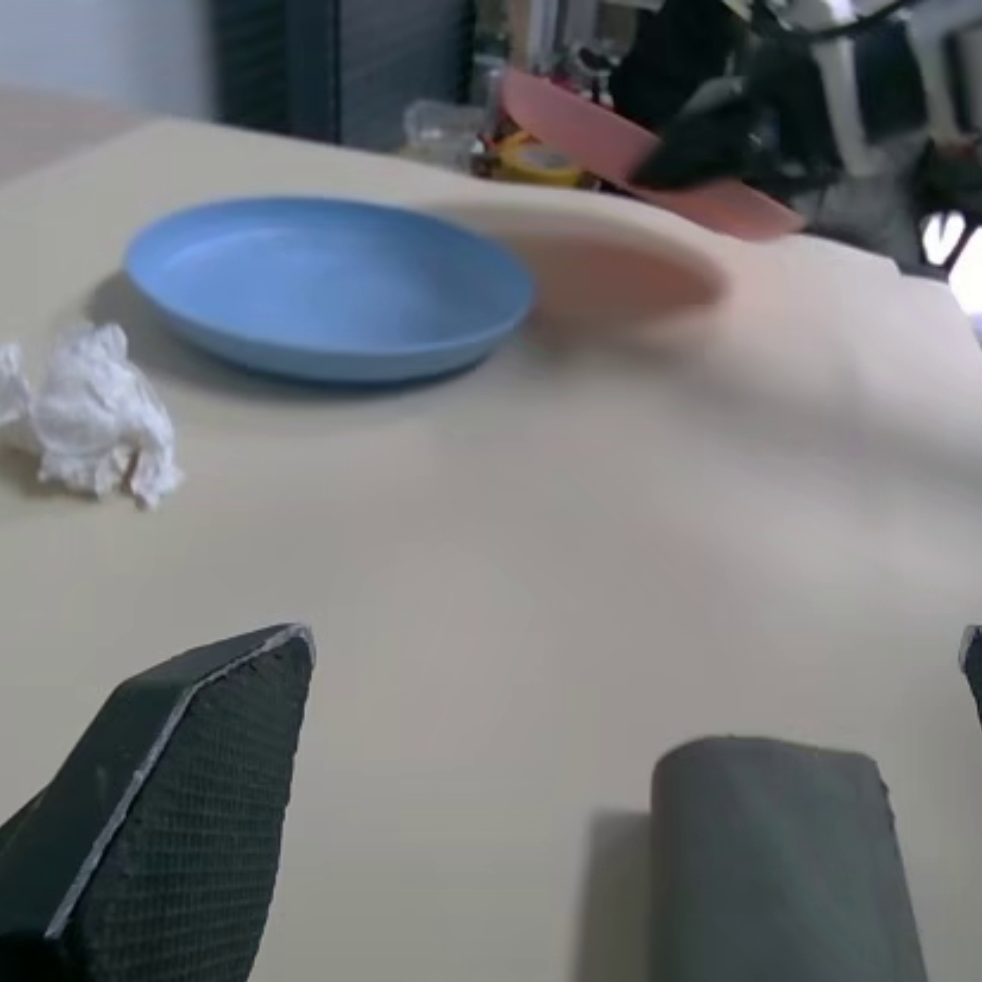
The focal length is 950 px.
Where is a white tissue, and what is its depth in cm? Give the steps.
Location: (93, 422)
Edge pixels: (4, 444), (161, 406)
Size in the image = √((161 − 4)² + (444 − 406)²) = 162 px
Actual size ≈ 5.5 cm
Distance = focal length × actual size ÷ size in the image = 950 × 5.5 ÷ 162 = 32.3 cm
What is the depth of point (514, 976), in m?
0.209
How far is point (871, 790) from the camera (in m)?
0.227
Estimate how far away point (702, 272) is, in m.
0.595
